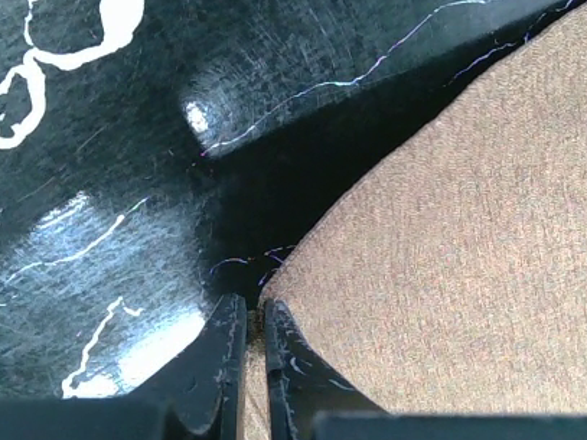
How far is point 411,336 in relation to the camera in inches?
10.04

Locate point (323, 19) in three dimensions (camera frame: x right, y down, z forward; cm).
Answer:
(0.9, -6.2, 17.6)

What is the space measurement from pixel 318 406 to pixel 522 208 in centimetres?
18.7

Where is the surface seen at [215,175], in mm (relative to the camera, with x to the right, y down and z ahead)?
(-26, -15, 187)

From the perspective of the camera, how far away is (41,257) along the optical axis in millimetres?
180

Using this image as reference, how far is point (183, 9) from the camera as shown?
0.535ft

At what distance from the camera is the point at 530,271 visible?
25.8cm

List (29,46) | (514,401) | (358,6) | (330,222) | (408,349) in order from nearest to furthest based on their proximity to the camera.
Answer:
(29,46), (358,6), (330,222), (408,349), (514,401)

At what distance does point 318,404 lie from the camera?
80 mm

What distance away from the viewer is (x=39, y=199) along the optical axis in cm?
17.3

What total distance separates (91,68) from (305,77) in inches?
2.58

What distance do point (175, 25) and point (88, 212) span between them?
0.213 feet

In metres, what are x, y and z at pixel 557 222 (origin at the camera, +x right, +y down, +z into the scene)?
(0.115, 0.001, 0.249)

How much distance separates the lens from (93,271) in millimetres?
188

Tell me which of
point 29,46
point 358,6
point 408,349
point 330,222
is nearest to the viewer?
point 29,46

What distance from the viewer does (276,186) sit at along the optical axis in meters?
0.195

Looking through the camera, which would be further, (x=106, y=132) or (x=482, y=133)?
(x=482, y=133)

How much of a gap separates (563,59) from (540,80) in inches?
0.41

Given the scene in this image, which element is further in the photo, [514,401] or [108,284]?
[514,401]

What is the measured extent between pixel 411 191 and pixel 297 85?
0.064 m

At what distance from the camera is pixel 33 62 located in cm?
15.7

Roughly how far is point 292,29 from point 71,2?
6.4cm

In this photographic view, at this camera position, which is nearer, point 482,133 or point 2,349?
point 2,349
